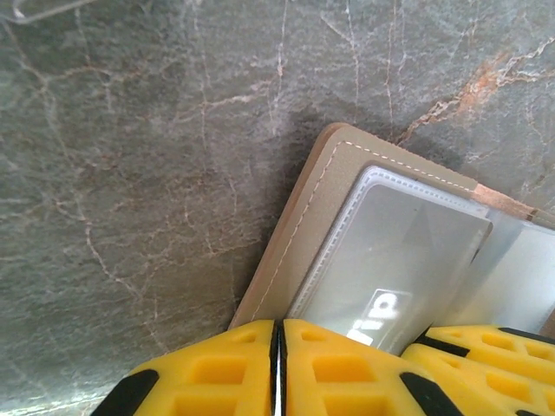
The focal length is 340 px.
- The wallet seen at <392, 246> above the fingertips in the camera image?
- Yes.
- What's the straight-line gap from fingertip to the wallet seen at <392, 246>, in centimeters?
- Looks like 4 centimetres.
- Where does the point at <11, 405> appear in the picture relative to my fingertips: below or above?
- In the picture, the point at <11, 405> is below the fingertips.
